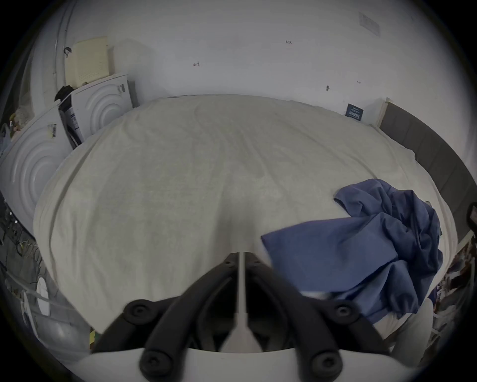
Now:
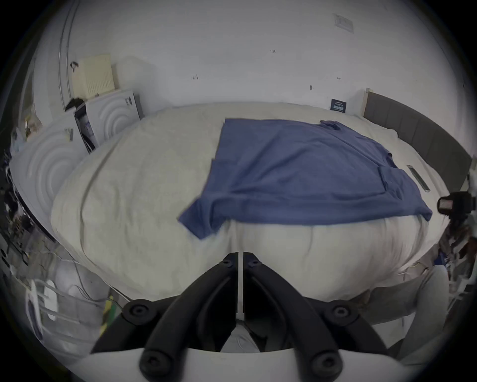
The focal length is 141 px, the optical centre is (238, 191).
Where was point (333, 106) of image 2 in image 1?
[348, 112]
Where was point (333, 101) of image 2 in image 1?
[349, 106]
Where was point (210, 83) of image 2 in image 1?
[213, 72]
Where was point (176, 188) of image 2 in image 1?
[129, 255]
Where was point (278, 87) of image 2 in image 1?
[290, 83]
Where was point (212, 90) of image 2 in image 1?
[213, 80]
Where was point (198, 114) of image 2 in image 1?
[190, 110]
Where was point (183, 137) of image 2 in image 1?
[160, 147]
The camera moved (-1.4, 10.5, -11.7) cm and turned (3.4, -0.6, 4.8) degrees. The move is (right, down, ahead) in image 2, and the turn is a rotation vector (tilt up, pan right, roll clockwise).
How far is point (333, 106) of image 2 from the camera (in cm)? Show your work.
Same point in image 1: (348, 112)
Lens distortion: too large to triangulate
Estimated depth ~ 95.7 cm
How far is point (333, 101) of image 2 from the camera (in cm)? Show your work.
Same point in image 1: (349, 106)
Lens distortion: too large to triangulate
Estimated depth ~ 92.2 cm
